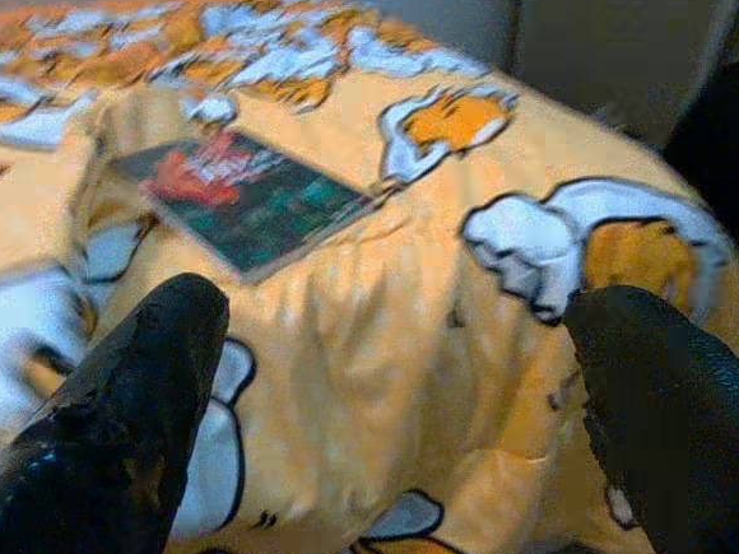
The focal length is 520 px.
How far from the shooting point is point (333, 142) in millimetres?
515

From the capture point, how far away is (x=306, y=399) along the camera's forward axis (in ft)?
1.142

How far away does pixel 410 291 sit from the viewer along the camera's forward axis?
363mm

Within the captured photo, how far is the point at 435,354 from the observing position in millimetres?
368

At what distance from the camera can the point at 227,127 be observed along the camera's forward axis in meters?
0.556

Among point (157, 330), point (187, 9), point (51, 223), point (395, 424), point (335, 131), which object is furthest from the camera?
point (187, 9)

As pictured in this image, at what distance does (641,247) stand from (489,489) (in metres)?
0.235

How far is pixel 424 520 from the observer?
17.88 inches

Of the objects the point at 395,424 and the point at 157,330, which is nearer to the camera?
the point at 157,330

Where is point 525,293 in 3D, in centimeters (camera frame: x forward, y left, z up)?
(38.7, -11.7, -1.2)

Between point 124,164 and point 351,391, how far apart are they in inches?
11.20

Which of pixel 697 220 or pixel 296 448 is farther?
pixel 697 220

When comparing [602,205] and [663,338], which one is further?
[602,205]

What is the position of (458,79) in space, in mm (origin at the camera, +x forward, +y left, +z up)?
(630, -110, 245)

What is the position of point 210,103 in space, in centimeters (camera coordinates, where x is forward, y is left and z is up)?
(62.0, 19.4, 21.2)

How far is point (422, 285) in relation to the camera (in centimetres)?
36.6

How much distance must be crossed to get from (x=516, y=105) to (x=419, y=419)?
35.6 cm

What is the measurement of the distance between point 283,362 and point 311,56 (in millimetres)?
568

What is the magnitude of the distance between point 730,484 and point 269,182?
41.7 centimetres

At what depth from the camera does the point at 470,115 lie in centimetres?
53.0

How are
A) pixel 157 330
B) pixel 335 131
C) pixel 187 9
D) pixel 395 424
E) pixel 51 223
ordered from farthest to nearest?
pixel 187 9
pixel 335 131
pixel 395 424
pixel 51 223
pixel 157 330

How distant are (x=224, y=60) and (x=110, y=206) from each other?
48.6 cm

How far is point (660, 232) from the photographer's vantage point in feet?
1.392
